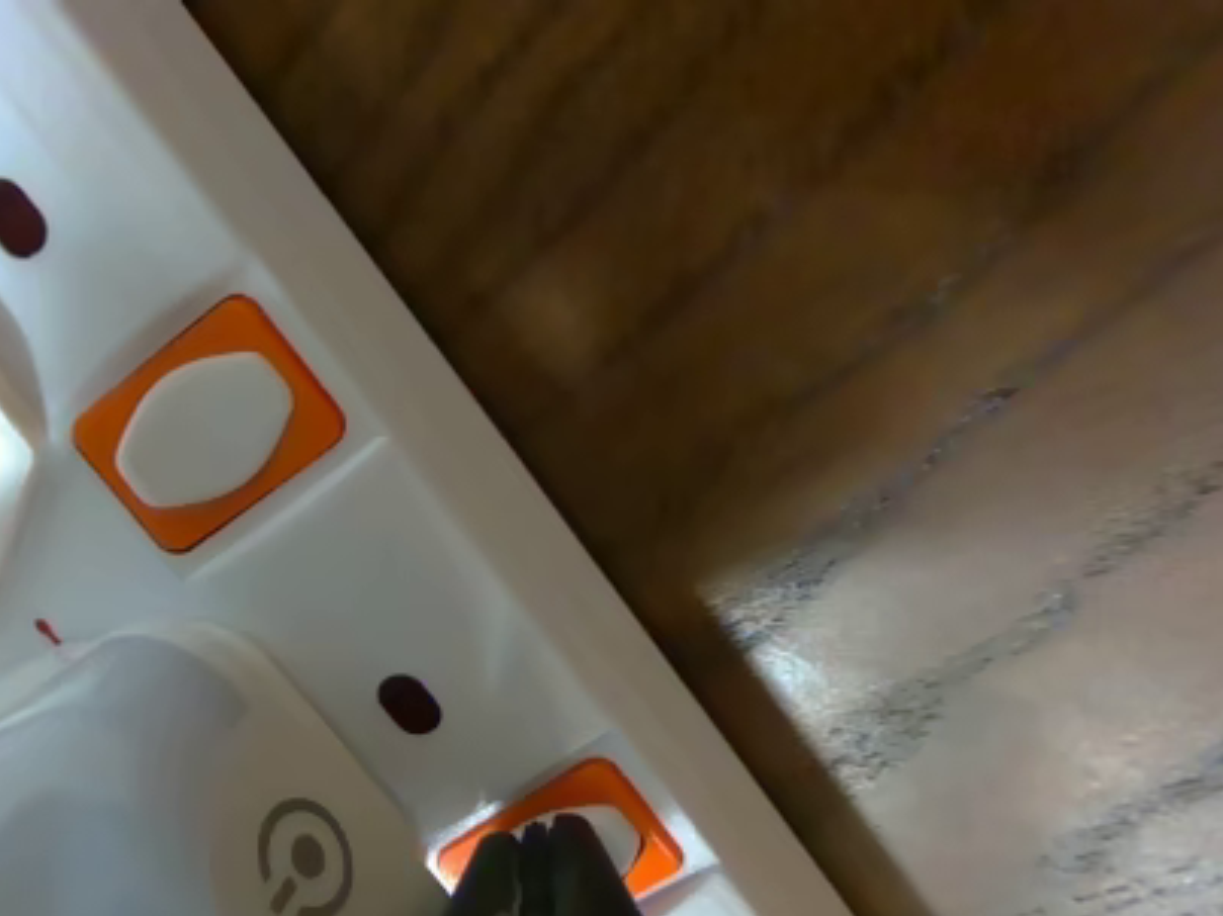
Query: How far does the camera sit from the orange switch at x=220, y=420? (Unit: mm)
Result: 87
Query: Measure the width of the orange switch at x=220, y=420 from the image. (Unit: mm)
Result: 15
